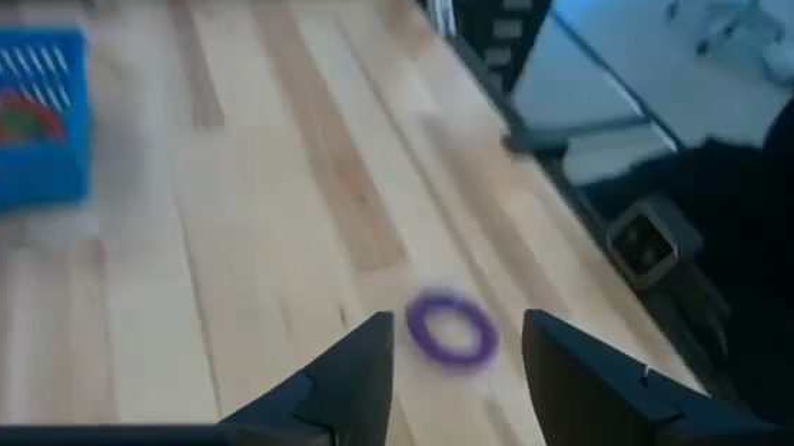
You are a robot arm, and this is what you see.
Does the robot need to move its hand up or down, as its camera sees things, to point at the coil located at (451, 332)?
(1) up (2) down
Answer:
2
